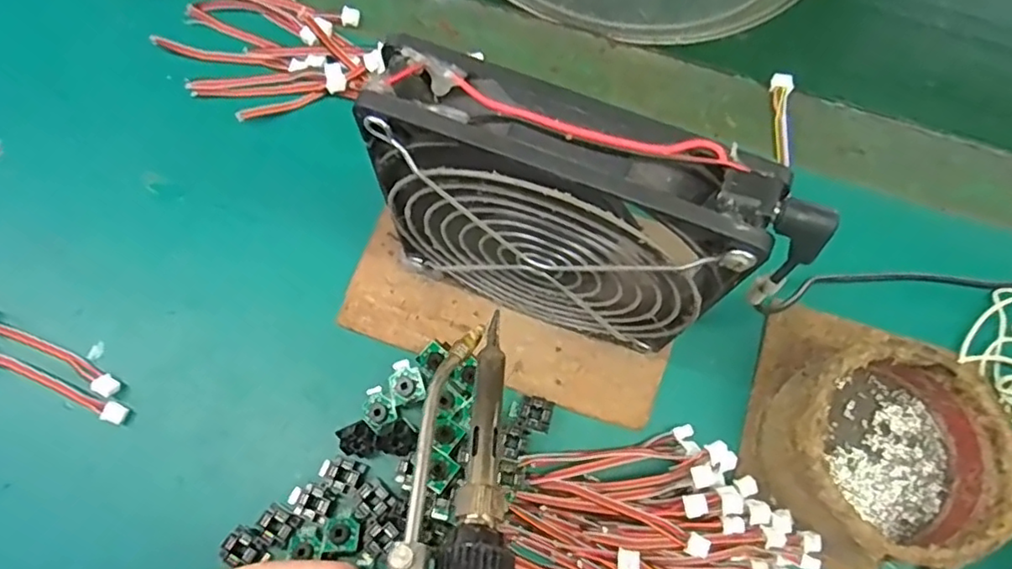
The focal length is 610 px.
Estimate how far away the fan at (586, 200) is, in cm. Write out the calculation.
Opposite edges: (352, 112), (768, 255)
True size ≈ 15.8 cm
Size in pixels = sqrt((768 - 352)^2 + (255 - 112)^2) = 440 px
Distance = focal length * true size / size in pixels = 610 * 15.8 / 440 = 21.9 cm
